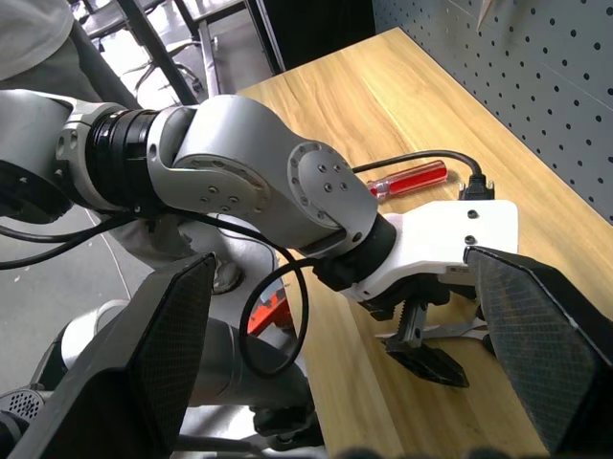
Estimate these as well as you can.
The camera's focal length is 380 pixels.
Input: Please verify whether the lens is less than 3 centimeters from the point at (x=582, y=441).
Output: Nope
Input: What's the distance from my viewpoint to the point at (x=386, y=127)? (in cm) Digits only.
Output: 47
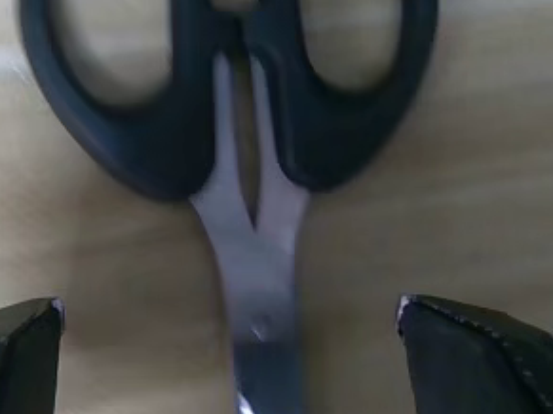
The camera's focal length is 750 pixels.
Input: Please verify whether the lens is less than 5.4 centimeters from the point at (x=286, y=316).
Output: Nope
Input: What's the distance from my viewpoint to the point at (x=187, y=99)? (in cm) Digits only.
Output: 11
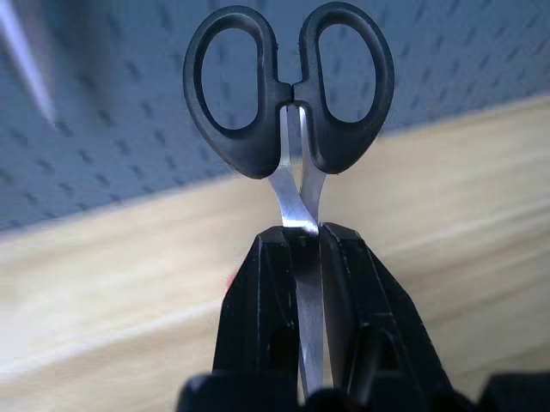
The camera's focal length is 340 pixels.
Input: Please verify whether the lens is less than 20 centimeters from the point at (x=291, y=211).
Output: Yep
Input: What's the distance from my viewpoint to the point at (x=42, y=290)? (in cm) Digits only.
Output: 23
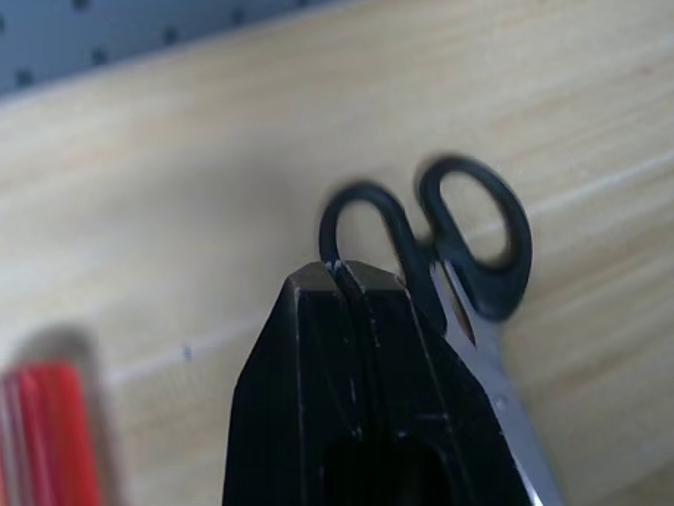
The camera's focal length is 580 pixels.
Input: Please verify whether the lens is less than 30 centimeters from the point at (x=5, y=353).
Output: Yep
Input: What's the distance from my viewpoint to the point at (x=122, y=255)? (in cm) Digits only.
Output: 17
